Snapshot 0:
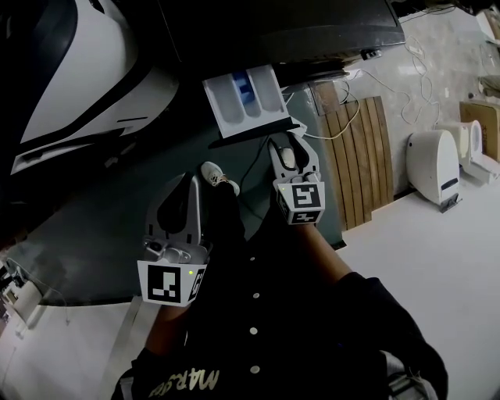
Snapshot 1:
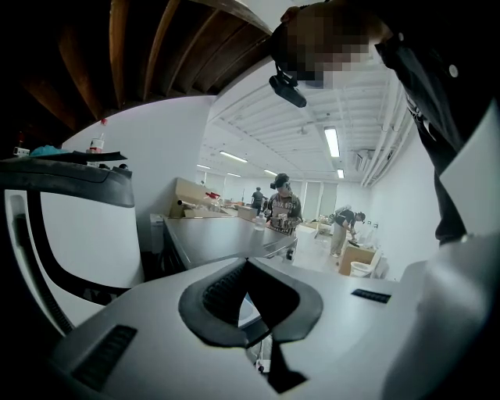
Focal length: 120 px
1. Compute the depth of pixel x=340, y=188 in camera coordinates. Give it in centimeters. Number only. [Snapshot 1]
383
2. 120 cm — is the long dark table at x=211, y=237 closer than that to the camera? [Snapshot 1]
yep
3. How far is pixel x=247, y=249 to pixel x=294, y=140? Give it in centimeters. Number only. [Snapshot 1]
305
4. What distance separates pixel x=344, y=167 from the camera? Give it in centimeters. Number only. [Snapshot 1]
314
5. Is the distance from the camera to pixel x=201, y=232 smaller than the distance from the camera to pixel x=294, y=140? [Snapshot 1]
yep
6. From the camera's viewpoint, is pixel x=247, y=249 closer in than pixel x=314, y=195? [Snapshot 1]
yep
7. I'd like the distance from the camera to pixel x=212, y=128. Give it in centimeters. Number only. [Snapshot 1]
257
